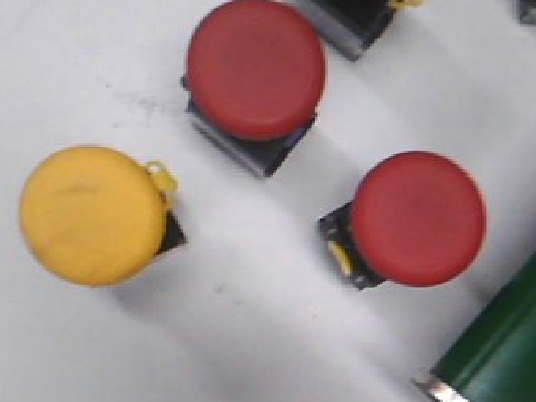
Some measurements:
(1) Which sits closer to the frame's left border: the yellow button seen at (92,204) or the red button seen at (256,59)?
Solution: the yellow button
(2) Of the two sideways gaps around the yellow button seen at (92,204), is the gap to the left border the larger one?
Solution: no
